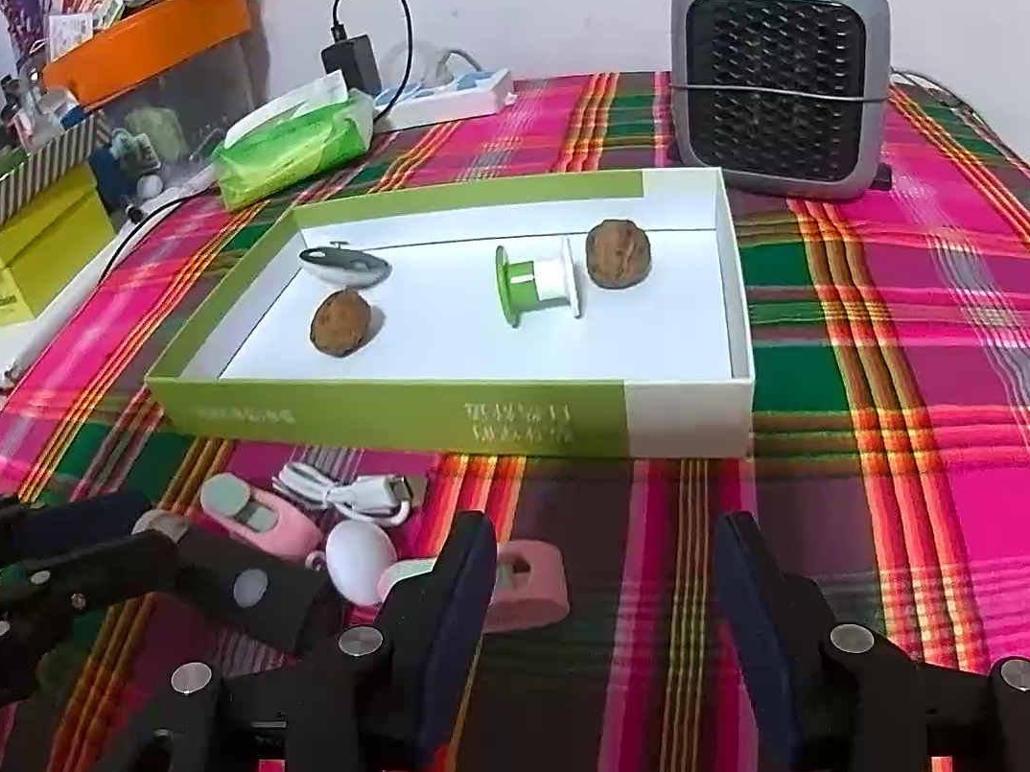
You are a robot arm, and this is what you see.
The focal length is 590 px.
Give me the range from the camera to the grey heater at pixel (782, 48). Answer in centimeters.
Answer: 25 centimeters
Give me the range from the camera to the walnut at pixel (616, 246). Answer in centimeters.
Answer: 24 centimeters
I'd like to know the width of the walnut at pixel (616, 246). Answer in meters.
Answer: 0.03 meters
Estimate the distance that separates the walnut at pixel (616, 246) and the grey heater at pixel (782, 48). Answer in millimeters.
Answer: 137 millimeters
